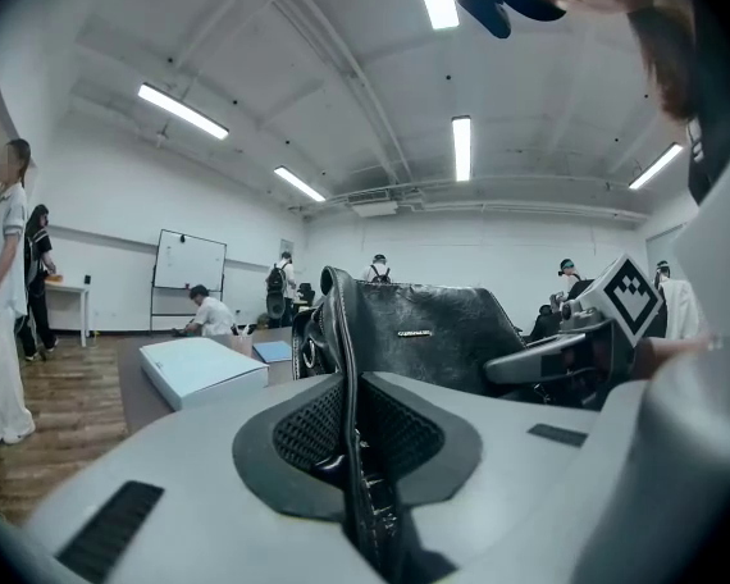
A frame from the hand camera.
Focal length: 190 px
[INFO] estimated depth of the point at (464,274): 355 centimetres
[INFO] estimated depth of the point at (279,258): 446 centimetres
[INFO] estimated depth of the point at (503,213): 325 centimetres
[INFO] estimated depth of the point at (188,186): 227 centimetres
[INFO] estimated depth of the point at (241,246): 345 centimetres
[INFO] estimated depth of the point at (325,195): 407 centimetres
